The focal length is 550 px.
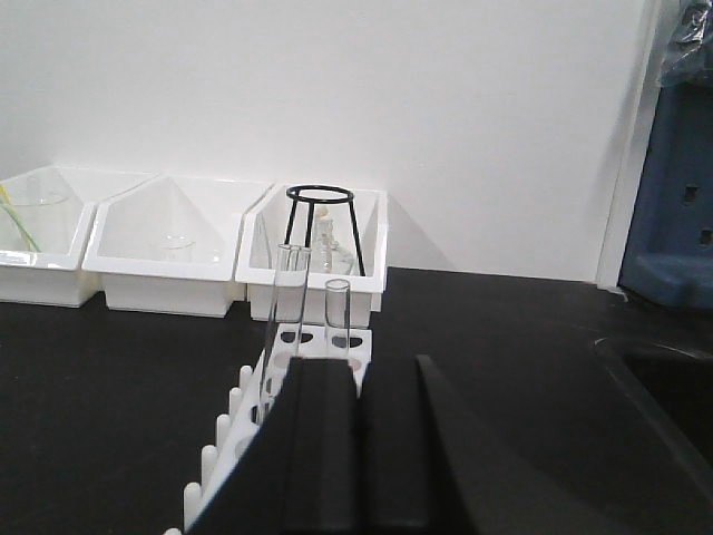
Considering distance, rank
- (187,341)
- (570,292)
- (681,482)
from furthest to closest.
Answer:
(570,292), (187,341), (681,482)

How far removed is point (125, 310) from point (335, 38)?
1.383 ft

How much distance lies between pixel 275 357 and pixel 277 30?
1.726ft

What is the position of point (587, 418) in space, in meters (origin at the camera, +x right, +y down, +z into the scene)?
(0.198, 0.144, 0.476)

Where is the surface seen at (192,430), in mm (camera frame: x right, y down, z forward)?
(-124, 138, 423)

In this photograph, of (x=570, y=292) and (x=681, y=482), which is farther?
(x=570, y=292)

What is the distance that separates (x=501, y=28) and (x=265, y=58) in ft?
1.000

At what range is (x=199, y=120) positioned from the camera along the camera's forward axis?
75.6 cm

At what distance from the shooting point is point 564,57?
71.4cm

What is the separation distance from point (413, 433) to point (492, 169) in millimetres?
710

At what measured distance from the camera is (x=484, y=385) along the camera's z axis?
1.694 ft

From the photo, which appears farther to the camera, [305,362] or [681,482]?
[681,482]

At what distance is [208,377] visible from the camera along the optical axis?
495 millimetres

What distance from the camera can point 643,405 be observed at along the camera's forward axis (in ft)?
1.647

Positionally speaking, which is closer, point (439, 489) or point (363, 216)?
point (439, 489)

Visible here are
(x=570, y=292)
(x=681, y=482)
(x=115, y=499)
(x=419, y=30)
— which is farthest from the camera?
(x=570, y=292)

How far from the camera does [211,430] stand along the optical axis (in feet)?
1.390

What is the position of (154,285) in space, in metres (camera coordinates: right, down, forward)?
(-0.216, 0.039, 0.595)

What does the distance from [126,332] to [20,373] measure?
0.103m

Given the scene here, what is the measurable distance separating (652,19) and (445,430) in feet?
2.537

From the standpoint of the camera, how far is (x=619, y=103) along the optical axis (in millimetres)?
729

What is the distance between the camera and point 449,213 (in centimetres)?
78.3

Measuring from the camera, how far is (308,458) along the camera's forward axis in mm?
80
